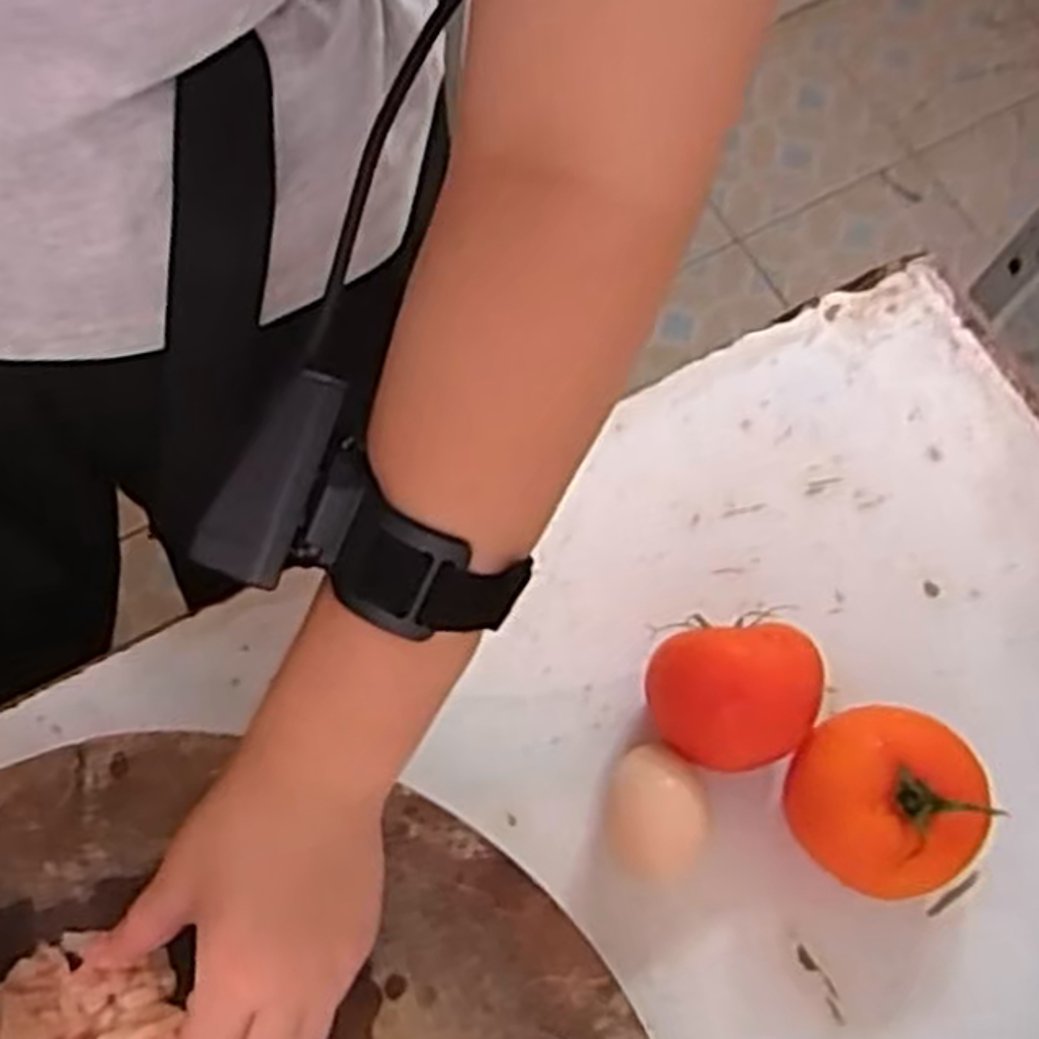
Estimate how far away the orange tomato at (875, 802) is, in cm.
46.5
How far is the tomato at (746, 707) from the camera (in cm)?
47.6
